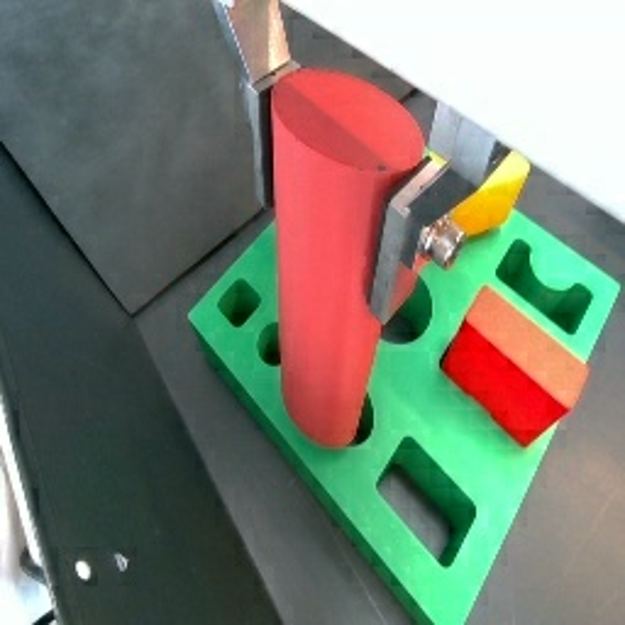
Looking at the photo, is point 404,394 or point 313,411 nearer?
point 313,411

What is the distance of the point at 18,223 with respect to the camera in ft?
0.838

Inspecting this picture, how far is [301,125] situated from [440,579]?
0.641 feet

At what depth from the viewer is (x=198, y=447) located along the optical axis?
0.298 meters

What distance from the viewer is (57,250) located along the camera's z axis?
28.6 centimetres

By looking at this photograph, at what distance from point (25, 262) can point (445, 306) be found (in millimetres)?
281

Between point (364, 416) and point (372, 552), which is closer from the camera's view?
point (372, 552)

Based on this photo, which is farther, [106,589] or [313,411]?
[313,411]

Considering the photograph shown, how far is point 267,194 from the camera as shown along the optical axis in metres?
0.164

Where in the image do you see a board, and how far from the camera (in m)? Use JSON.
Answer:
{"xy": [284, 428], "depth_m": 0.249}

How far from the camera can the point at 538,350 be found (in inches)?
8.14

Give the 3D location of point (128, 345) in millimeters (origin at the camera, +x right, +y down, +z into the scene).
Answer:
(-141, 18, 304)

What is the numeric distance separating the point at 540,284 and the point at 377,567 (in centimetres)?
19.5

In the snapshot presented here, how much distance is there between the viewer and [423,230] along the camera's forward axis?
4.50 inches

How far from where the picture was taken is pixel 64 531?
15.1cm

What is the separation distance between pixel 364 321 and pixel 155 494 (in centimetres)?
14.6

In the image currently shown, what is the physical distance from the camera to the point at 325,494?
0.789 feet

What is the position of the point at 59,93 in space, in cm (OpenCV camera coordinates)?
(-19.3, -13.0, 29.7)
